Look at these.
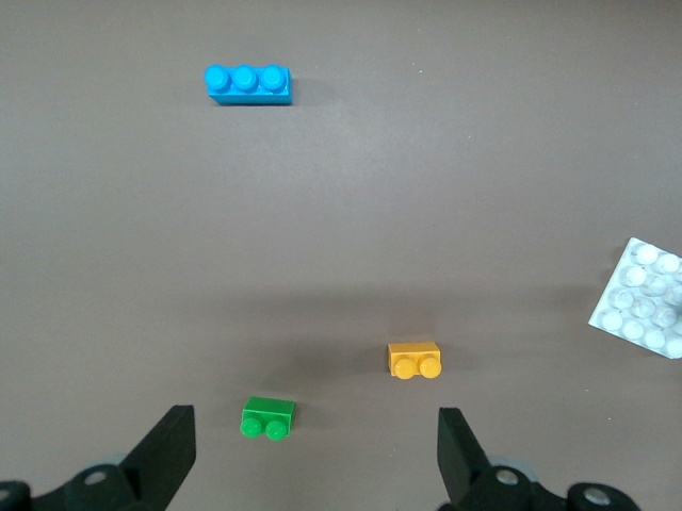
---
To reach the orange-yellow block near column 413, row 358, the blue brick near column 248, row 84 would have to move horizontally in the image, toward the right.
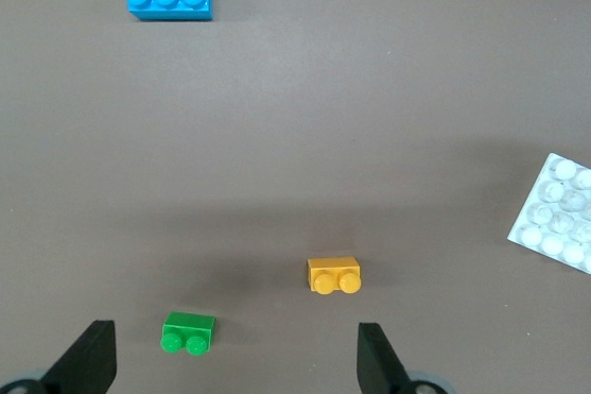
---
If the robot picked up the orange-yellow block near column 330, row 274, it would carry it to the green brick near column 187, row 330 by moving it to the left in the frame.
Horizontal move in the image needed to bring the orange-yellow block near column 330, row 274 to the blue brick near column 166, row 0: left.
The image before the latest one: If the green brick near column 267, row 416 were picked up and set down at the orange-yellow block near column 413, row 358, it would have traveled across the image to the right.
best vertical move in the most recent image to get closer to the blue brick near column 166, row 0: up
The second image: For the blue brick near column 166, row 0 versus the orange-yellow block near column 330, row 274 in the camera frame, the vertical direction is up.
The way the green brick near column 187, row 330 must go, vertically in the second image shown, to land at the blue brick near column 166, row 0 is up.
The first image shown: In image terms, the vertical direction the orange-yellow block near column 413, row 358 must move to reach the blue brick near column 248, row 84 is up.
